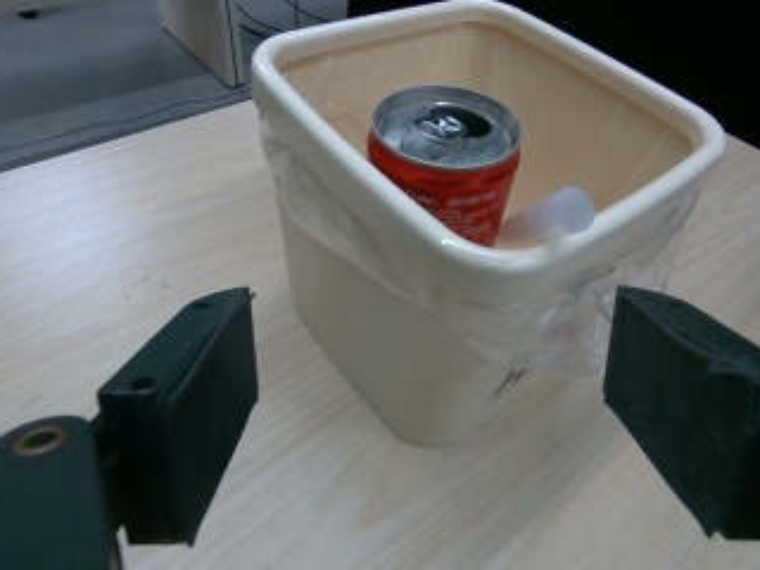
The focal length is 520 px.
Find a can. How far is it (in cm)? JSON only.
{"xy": [442, 162], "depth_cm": 17.2}
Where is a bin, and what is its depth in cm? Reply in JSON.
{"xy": [366, 321], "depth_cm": 22.9}
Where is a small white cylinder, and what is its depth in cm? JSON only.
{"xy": [549, 219], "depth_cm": 14.0}
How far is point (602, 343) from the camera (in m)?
0.210
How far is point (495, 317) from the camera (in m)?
0.166
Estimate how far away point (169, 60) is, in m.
1.729
